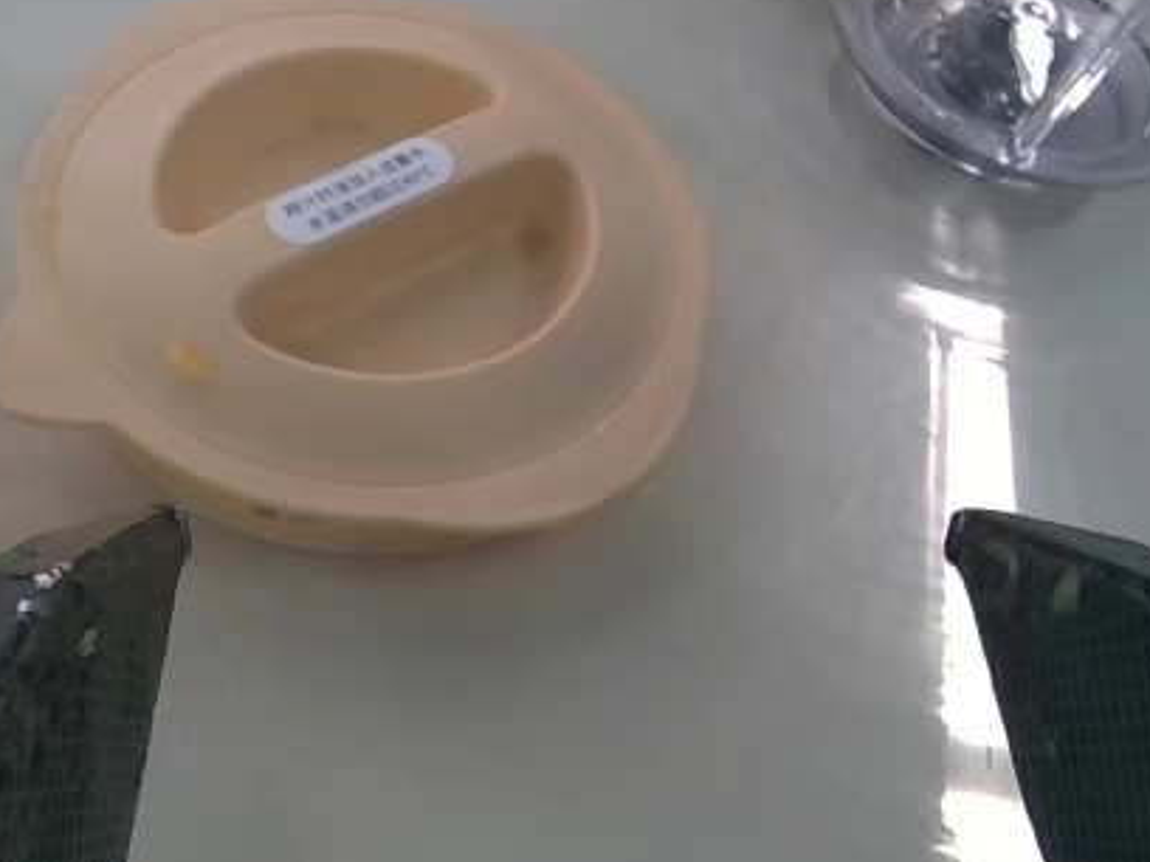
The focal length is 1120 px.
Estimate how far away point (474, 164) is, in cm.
21.6
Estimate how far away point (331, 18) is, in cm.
23.5
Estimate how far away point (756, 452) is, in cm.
22.4
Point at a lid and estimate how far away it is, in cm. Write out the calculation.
Location: (365, 269)
Endpoints: (24, 197), (698, 348)
Apparent size = sqrt((698 - 24)^2 + (348 - 197)^2) = 691 px
Actual size: about 12.7 cm
Depth = focal length * actual size / apparent size = 1120 * 12.7 / 691 = 20.6 cm
